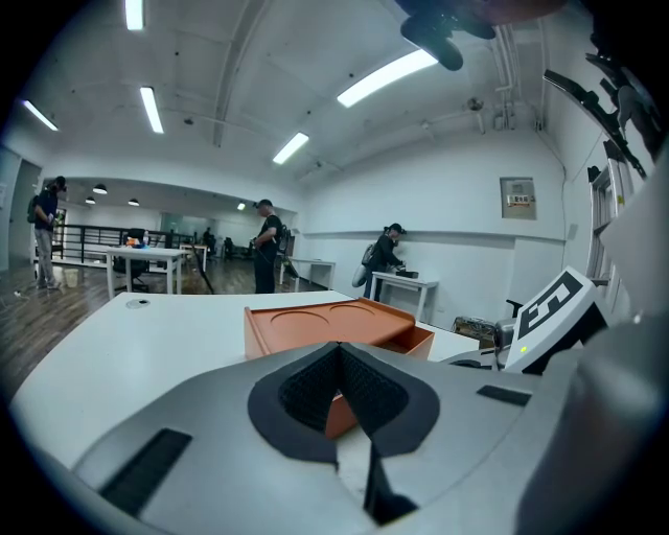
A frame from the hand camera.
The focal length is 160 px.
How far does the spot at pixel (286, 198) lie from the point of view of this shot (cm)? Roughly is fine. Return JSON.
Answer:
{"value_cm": 415}
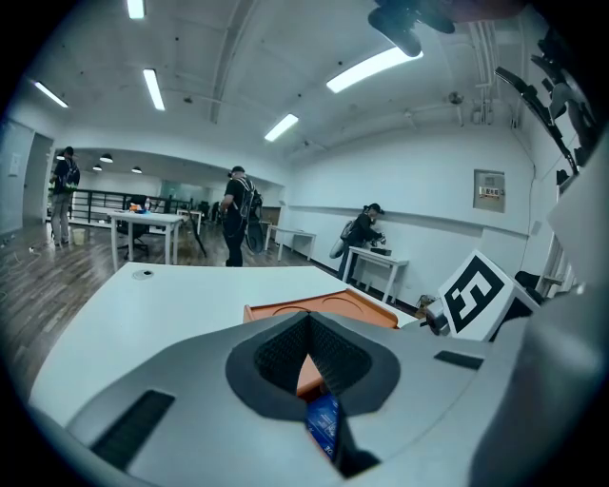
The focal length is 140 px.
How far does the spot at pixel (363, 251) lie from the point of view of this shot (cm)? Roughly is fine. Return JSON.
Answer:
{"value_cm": 203}
